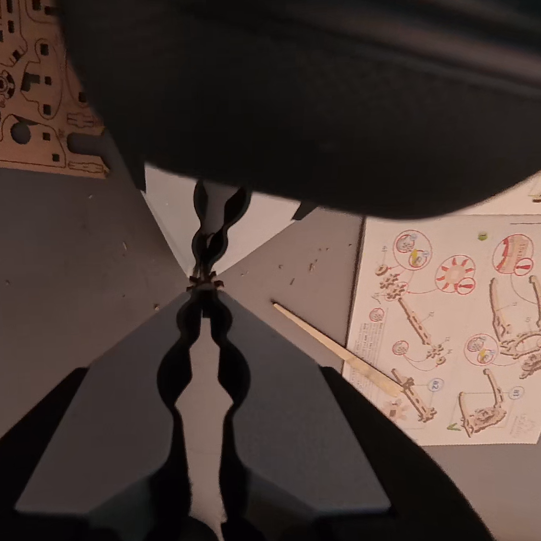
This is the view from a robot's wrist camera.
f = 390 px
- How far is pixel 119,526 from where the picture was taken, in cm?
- 5.8 cm
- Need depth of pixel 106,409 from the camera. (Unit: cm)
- 7.5 cm
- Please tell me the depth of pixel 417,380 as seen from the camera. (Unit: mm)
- 258 mm
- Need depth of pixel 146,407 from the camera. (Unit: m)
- 0.077 m
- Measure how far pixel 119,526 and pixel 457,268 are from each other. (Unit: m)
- 0.227 m
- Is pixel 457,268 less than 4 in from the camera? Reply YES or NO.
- NO
